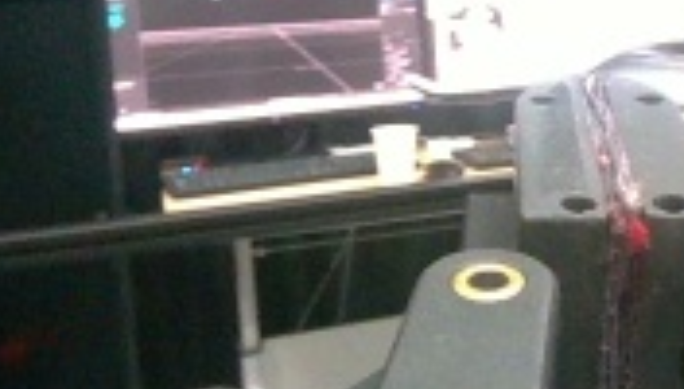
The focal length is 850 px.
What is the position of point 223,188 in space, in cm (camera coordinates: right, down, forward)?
(-18.4, -1.2, 143.4)

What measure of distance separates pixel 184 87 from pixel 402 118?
427mm

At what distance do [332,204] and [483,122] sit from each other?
2.440 feet

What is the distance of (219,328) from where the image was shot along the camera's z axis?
2146 mm

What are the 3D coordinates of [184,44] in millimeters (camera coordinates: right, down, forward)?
(-271, -267, 1558)

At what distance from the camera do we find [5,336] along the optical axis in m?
1.897

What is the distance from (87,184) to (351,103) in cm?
48.9

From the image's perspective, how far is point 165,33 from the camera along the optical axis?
1548mm

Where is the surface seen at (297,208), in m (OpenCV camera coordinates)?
(-0.052, 0.016, 1.125)

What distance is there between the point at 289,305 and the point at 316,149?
0.464 meters

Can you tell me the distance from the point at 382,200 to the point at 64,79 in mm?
731

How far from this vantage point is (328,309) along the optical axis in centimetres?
202.7

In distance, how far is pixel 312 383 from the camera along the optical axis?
1.760 metres

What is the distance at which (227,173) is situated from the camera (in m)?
1.496

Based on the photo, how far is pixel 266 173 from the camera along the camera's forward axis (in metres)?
1.465

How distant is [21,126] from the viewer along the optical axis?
1.706 m

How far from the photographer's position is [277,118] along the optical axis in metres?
1.619
